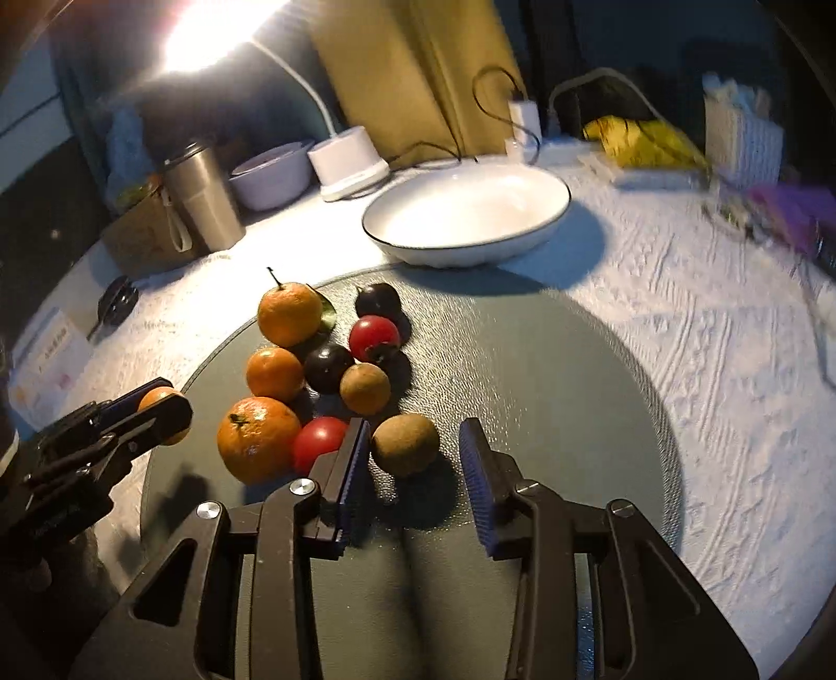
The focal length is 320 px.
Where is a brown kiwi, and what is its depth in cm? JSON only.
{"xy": [405, 445], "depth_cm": 11.9}
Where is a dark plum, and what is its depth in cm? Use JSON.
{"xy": [329, 367], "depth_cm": 16.1}
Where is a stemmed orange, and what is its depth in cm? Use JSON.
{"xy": [289, 314], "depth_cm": 18.3}
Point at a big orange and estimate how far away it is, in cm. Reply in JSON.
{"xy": [257, 438], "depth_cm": 12.3}
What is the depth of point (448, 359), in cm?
17.0
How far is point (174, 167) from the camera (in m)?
0.275
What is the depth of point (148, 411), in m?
0.114
